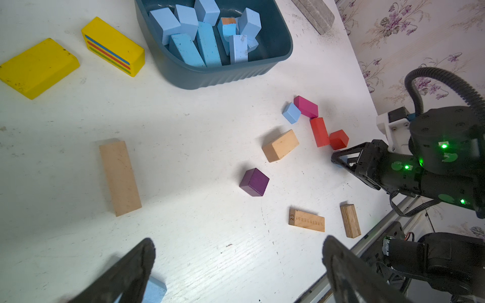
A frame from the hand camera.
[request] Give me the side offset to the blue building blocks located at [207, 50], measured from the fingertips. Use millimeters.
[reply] 53 mm left
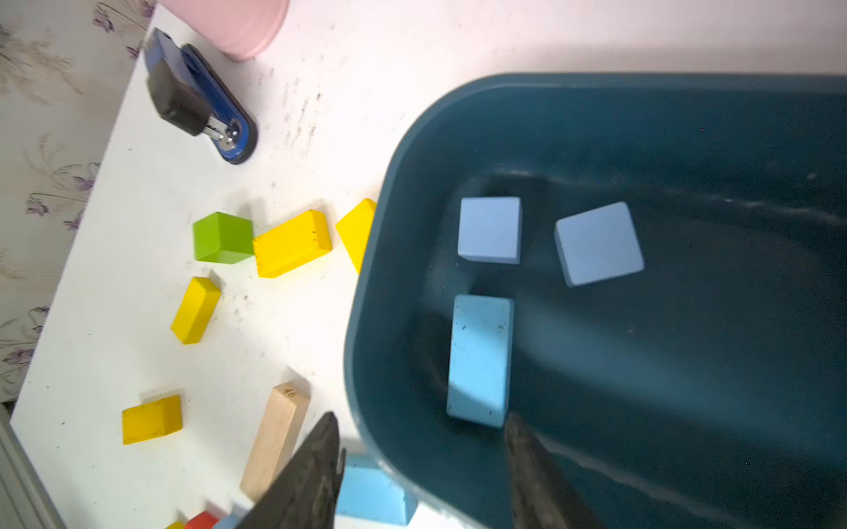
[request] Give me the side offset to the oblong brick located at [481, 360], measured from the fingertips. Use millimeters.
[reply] 27 mm right
